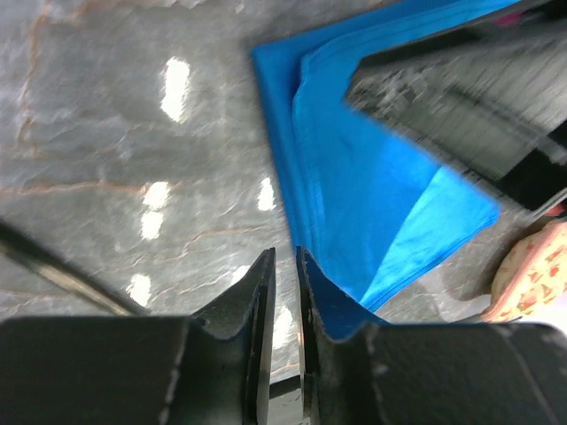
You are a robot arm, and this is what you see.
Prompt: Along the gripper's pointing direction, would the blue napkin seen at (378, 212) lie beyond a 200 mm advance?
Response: No.

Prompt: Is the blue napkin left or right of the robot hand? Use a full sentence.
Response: Relative to the end effector, the blue napkin falls on the right.

